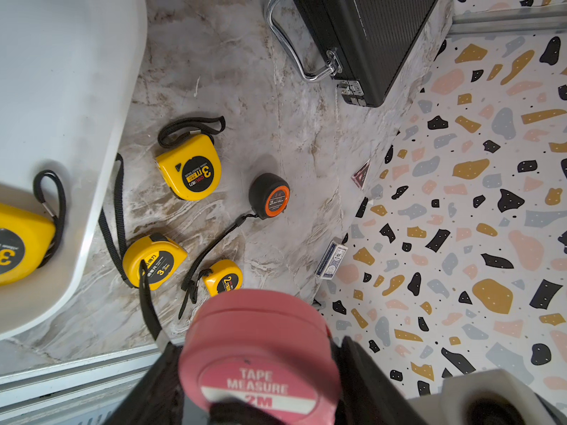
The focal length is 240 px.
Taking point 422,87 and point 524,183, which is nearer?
point 524,183

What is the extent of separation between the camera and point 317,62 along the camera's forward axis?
1.079 feet

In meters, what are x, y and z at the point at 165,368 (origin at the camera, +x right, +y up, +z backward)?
(-0.039, -0.048, -0.073)

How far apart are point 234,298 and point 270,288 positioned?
41.3 centimetres

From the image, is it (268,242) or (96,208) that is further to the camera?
(268,242)

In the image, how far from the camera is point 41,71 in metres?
0.151

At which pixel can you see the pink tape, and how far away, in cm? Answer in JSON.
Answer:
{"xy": [251, 327], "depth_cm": 7.3}

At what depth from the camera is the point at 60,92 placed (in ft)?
0.528

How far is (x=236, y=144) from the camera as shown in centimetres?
28.8

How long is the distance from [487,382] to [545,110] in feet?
2.112

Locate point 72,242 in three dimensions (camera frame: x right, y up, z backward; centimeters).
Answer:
(-16.0, -2.1, -16.6)

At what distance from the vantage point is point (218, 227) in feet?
1.048

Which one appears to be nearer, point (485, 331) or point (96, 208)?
point (96, 208)

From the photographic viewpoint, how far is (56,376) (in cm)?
23.5

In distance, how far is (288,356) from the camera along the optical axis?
0.070 metres

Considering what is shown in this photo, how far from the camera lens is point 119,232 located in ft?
0.743

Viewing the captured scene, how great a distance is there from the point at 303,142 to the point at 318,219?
0.174m

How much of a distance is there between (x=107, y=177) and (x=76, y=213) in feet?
0.181
